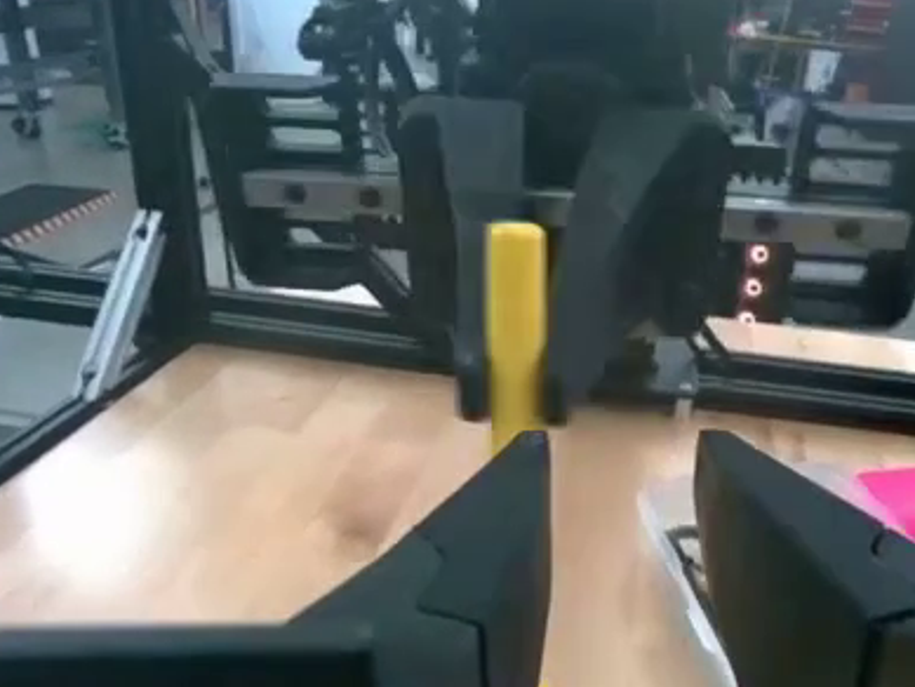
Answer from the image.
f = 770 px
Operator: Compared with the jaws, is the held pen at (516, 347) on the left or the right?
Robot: left
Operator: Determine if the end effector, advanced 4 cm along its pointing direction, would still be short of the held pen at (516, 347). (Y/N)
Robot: N
